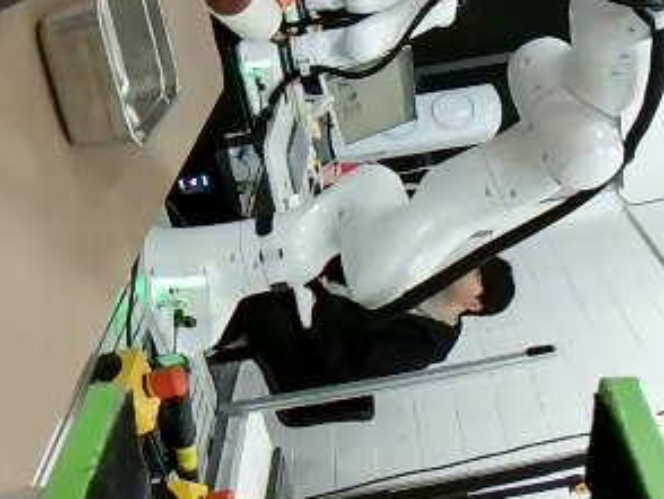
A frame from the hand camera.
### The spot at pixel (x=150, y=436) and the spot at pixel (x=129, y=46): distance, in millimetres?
Approximately 520 millimetres.

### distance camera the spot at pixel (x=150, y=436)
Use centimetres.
Estimated at 101.3 centimetres.

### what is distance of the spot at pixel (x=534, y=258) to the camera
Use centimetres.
The spot at pixel (x=534, y=258) sits about 470.3 centimetres away.

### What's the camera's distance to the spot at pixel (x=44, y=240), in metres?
The spot at pixel (x=44, y=240) sits about 0.544 metres away.

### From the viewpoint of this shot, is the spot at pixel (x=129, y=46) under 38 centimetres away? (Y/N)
N

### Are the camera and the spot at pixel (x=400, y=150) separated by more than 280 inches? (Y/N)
N

